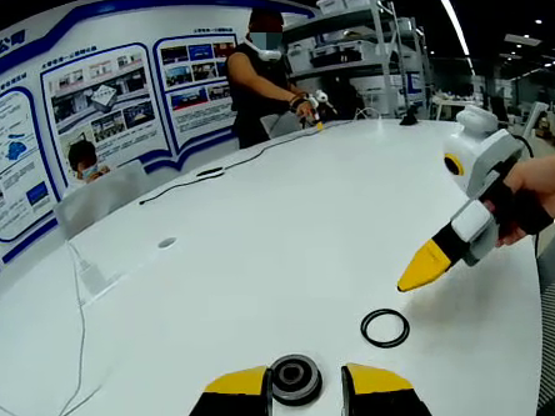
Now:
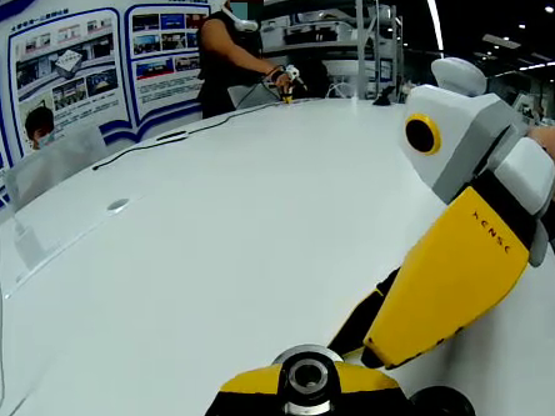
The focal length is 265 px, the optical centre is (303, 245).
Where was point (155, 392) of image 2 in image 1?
[198, 383]
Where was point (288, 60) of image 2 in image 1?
[316, 83]
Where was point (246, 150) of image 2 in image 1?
[276, 189]
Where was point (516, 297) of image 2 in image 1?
[479, 324]
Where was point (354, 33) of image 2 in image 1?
[377, 49]
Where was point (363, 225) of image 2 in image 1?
[359, 263]
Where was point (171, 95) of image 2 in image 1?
[208, 123]
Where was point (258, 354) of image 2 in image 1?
[267, 359]
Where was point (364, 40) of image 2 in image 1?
[387, 56]
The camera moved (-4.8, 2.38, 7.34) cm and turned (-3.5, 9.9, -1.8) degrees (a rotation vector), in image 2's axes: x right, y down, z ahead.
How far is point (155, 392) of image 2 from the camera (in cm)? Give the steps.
Match in image 1: (198, 383)
Lens distortion: too large to triangulate
Depth ≈ 12.5 cm
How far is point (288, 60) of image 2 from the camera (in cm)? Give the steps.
Match in image 1: (316, 83)
Lens distortion: too large to triangulate
Depth ≈ 255.5 cm
